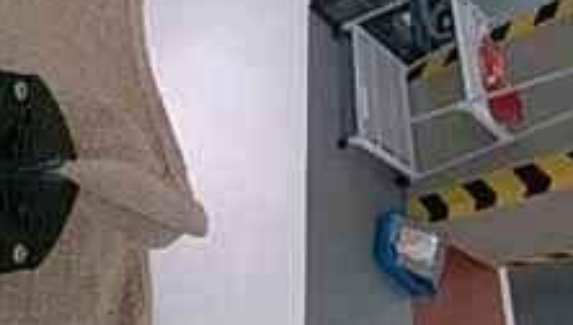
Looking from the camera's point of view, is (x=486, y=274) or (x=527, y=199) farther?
(x=486, y=274)

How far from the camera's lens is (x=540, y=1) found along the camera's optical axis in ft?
7.326

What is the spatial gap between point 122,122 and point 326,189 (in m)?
1.642

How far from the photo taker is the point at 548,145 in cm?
200.7

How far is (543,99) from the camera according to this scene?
2064 millimetres

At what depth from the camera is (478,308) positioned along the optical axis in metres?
2.538

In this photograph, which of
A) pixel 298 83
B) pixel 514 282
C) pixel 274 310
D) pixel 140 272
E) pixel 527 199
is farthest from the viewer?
pixel 514 282

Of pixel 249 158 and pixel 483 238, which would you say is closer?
pixel 249 158

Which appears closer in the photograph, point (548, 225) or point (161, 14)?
point (161, 14)

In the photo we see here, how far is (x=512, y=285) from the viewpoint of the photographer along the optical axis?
2.915m

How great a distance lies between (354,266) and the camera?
191.5 cm

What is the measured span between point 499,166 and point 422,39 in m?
0.776

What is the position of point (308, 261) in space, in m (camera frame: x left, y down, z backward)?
(-0.066, 0.309, -1.745)

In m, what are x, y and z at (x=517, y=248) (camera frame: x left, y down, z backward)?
(-1.017, 0.383, -2.508)

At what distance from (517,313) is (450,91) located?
1.240 meters

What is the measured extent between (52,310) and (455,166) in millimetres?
2103

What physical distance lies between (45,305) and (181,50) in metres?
0.200

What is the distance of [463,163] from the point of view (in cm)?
219.8

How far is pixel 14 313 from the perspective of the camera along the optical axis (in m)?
0.246

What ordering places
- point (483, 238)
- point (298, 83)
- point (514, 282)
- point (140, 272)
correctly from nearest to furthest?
1. point (140, 272)
2. point (298, 83)
3. point (483, 238)
4. point (514, 282)

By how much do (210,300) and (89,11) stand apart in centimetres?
18.8

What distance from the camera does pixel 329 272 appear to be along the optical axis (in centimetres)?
179.9

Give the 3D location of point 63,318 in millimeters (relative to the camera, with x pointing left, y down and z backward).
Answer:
(107, 75, -263)
